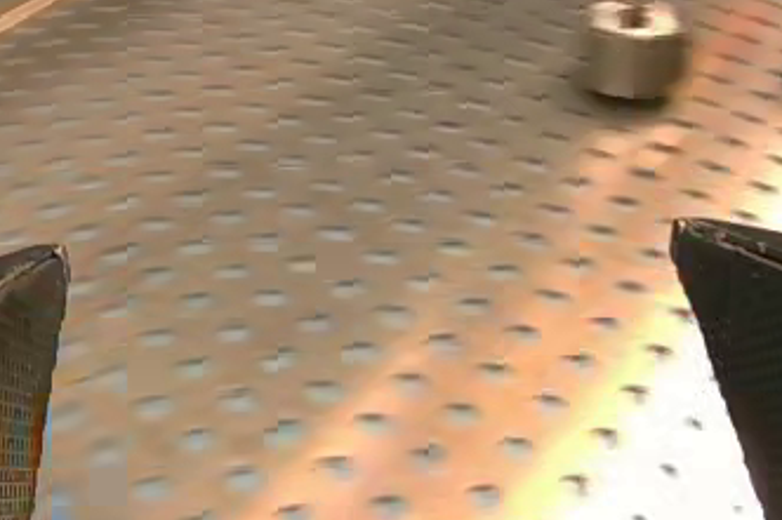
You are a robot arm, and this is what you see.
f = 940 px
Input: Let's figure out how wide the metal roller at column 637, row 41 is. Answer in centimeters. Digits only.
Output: 3
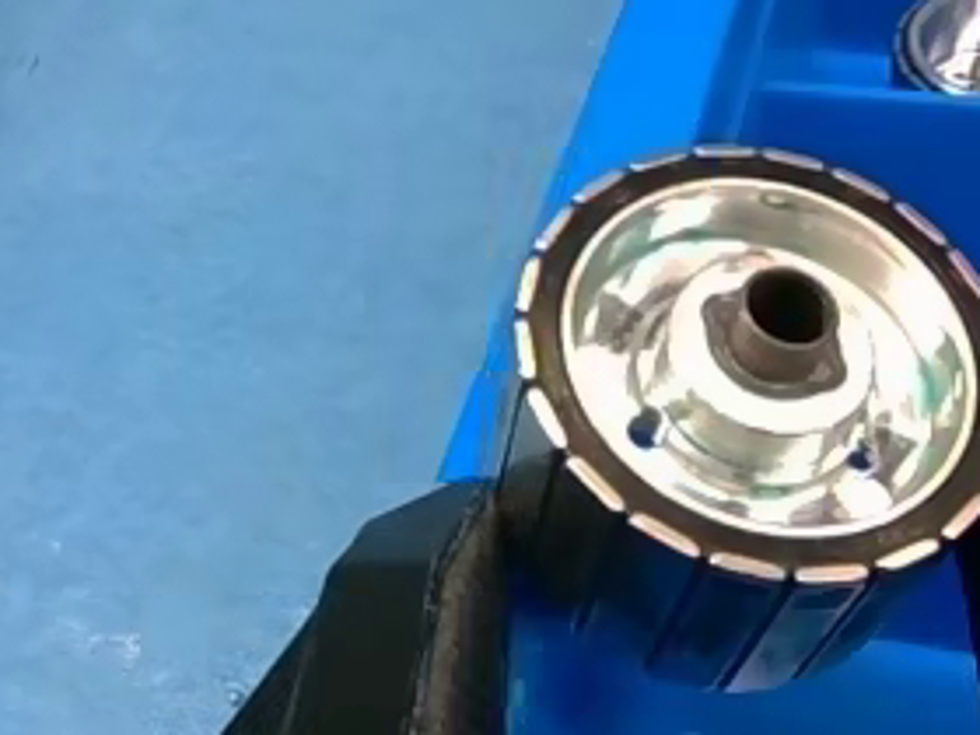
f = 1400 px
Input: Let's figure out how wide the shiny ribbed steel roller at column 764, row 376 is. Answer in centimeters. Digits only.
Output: 4
